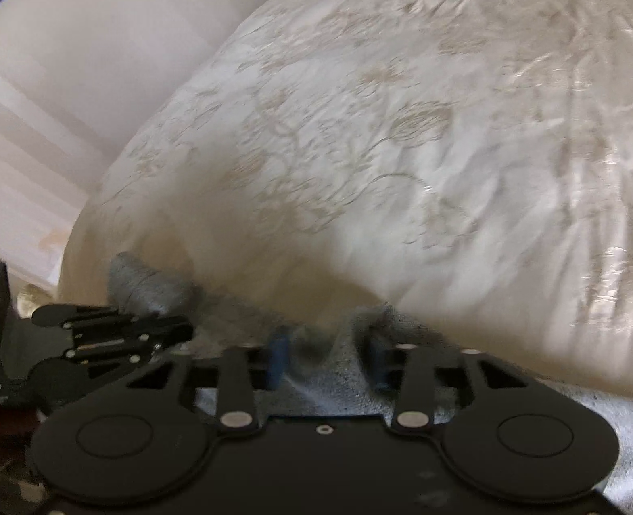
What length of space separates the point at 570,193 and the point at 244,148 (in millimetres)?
300

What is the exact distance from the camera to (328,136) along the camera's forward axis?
0.817 ft

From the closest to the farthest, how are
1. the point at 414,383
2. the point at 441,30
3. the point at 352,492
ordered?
1. the point at 352,492
2. the point at 414,383
3. the point at 441,30

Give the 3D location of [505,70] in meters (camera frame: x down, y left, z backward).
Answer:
(-0.160, -0.158, -0.181)

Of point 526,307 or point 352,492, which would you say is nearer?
point 352,492

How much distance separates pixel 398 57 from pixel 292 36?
0.235 metres

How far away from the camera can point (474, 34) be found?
8.34 inches

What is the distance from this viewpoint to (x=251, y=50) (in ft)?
1.422

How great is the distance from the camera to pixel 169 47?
857 mm

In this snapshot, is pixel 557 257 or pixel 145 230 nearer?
pixel 557 257

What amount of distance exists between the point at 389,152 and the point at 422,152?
1.02 inches

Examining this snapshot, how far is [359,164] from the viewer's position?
0.222m

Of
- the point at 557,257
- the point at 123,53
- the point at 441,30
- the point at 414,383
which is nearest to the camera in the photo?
the point at 414,383

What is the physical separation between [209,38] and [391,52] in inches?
44.05

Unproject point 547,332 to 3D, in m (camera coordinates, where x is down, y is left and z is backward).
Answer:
(0.039, -0.124, -0.123)

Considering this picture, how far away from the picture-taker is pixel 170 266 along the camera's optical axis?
0.947 feet

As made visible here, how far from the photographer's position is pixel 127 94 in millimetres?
841

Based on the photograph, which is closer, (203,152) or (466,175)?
(466,175)

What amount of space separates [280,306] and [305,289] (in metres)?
0.023

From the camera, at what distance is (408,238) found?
184 millimetres

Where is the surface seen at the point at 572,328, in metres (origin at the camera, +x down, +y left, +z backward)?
(0.037, -0.138, -0.115)

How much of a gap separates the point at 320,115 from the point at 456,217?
16.8 cm

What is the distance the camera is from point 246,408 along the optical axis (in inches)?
2.36
